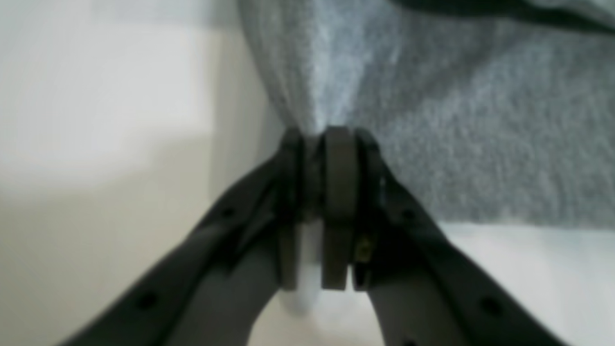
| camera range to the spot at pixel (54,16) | 6 in |
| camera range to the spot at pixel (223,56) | 6 in |
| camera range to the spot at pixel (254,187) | 4 in |
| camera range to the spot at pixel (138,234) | 5 in |
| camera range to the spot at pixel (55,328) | 5 in |
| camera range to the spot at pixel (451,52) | 6 in |
